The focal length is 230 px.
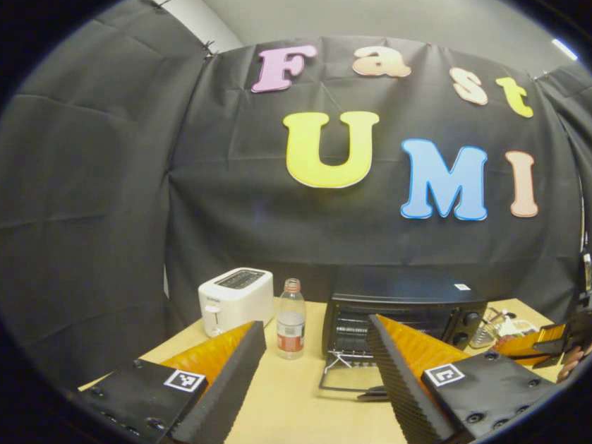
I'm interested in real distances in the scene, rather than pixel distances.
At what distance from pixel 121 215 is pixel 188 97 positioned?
0.705 metres

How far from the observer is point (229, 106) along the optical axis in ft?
2.806

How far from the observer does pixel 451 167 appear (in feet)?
2.200

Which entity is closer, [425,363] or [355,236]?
[425,363]

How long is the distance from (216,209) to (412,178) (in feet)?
2.470

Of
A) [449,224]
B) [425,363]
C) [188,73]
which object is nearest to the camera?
[425,363]

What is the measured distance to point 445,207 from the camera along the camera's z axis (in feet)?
2.210

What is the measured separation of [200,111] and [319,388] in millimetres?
1218

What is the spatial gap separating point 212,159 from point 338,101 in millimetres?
576

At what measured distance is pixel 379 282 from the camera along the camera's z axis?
499mm

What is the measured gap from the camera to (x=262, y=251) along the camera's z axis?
0.831m

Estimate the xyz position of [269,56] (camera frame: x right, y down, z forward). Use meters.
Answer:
(-0.147, -0.944, 0.835)

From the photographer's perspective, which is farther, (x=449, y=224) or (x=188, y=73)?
(x=188, y=73)

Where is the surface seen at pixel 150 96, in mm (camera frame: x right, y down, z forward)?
(-616, -590, 650)

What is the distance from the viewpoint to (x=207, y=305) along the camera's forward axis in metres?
0.479

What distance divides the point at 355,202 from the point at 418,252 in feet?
0.995

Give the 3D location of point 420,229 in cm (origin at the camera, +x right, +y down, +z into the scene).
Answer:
(43.3, 2.8, 70.0)

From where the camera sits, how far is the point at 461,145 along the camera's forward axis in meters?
0.654

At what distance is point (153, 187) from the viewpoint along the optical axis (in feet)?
2.450

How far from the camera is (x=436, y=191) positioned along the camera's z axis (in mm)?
681

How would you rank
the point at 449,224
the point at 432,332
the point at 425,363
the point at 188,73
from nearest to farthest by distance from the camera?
the point at 425,363, the point at 432,332, the point at 449,224, the point at 188,73

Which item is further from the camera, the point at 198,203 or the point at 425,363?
the point at 198,203

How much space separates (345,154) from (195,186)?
0.625m
